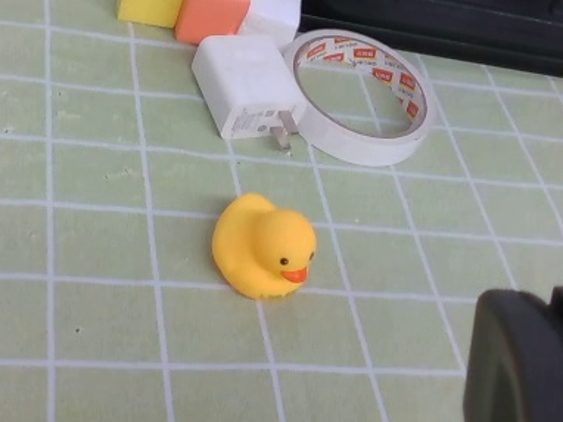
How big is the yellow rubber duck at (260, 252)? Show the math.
True span ≈ 4.1 cm
Edge pixels: (242, 292), (280, 210)
Span in the image = √((280 - 242)² + (292 - 210)²) = 90 px
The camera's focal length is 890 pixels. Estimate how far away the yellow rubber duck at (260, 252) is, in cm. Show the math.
Depth = focal length · true span / span in the image = 890 · 4.1 / 90 = 40.5 cm
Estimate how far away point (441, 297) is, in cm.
44.3
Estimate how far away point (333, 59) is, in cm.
54.5
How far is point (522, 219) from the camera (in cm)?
49.8
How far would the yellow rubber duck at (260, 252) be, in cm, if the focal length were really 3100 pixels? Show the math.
Depth = focal length · true span / span in the image = 3100 · 4.1 / 90 = 141.2 cm
